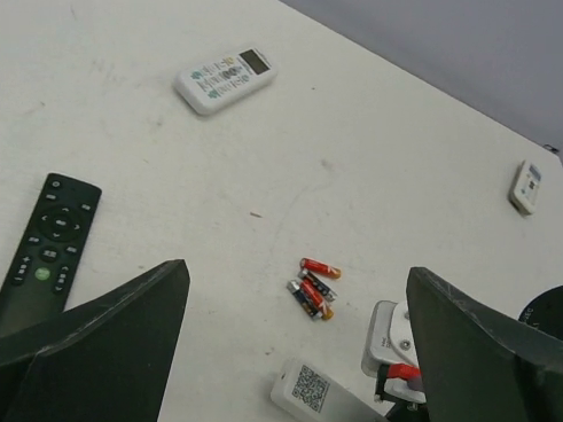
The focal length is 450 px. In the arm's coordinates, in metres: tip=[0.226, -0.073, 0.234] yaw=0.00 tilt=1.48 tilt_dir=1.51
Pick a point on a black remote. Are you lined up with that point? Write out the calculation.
Black remote: pixel (33, 292)
Where the gripper would land, going straight down: (123, 394)
Error right in the picture ≈ -0.072 m
Error up in the picture ≈ 0.051 m
Picture right, in the arm's axes = (cos(yaw), sin(yaw)) = (cos(0.00), sin(0.00)) = (1.000, 0.000)
Picture up, in the arm's axes = (-sin(yaw), cos(yaw)) = (0.000, 1.000)
Move = error right * picture right + error up * picture up = -0.072 * (1.000, 0.000) + 0.051 * (0.000, 1.000) = (-0.072, 0.051) m
Target = tip + move = (0.226, -0.073) + (-0.072, 0.051) = (0.154, -0.022) m
Distance to move = sqrt((-0.072)^2 + 0.051^2) = 0.088 m
Lined up (within 0.02 m)? 0.088 >= 0.02, so no
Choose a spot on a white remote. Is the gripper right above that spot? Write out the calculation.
White remote: pixel (212, 85)
Where the gripper would land, going straight down: (123, 394)
Error right in the picture ≈ 0.013 m
Error up in the picture ≈ 0.291 m
Picture right, in the arm's axes = (cos(yaw), sin(yaw)) = (cos(0.00), sin(0.00)) = (1.000, 0.000)
Picture up, in the arm's axes = (-sin(yaw), cos(yaw)) = (0.000, 1.000)
Move = error right * picture right + error up * picture up = 0.013 * (1.000, 0.000) + 0.291 * (0.000, 1.000) = (0.013, 0.291) m
Target = tip + move = (0.226, -0.073) + (0.013, 0.291) = (0.239, 0.218) m
Distance to move = sqrt(0.013^2 + 0.291^2) = 0.291 m
Lined up (within 0.02 m)? 0.291 >= 0.02, so no
